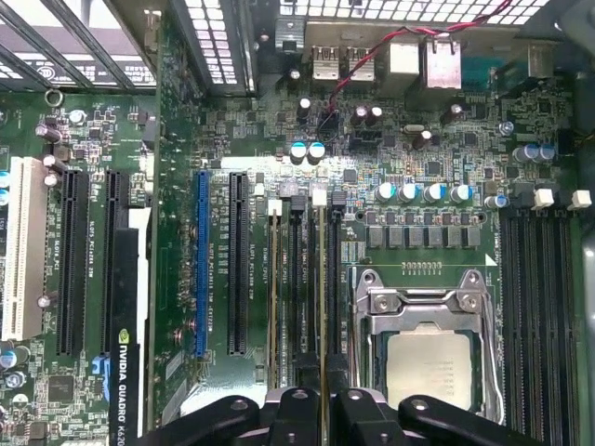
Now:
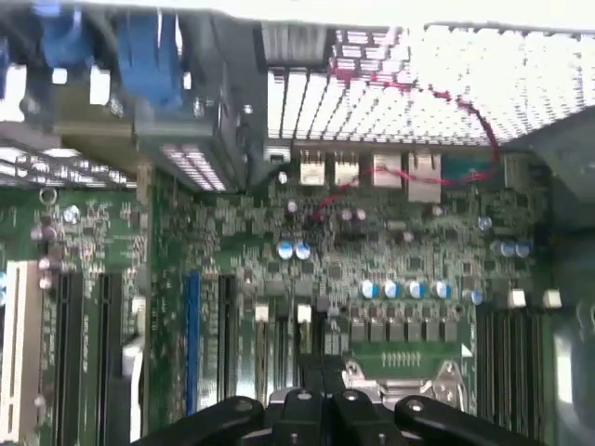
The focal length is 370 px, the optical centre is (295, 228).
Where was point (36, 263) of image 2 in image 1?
[41, 161]
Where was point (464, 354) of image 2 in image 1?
[488, 263]
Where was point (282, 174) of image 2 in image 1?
[294, 71]
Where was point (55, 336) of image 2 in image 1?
[60, 241]
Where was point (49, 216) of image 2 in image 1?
[55, 118]
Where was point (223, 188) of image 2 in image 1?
[234, 80]
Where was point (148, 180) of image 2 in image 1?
[157, 26]
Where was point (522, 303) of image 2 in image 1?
[550, 201]
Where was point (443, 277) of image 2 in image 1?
[464, 183]
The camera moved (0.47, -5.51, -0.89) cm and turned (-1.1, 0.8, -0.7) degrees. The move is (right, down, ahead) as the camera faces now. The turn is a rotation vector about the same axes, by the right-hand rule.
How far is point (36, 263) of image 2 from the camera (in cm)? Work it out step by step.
Same point in image 1: (41, 161)
Lens distortion: small
Corrected for the turn = (41, 161) rotated by (1.1, -0.8, 0.7) degrees = (33, 150)
Parallax in y = 150 - 263 = -113 px
Pixels from centre = 150 - 228 = -78 px
Depth = (focal length × move down - pixels from centre × move ahead) / parallax = (370 × (-5.51) - (-78) × (-0.89)) / (-113) = (-2038.7 - 69.42) / (-113) = -2108.12 / (-113) = 18.7 cm
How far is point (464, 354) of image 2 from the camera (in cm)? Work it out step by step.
Same point in image 1: (488, 263)
Lens distortion: small
Corrected for the turn = (488, 263) rotated by (1.1, -0.8, 0.7) degrees = (481, 258)
Parallax in y = 258 - 354 = -96 px
Pixels from centre = 258 - 228 = 30 px
Depth = (focal length × move down - pixels from centre × move ahead) / parallax = (370 × (-5.51) - 30 × (-0.89)) / (-96) = (-2038.7 - (-26.7)) / (-96) = -2012 / (-96) = 21.0 cm
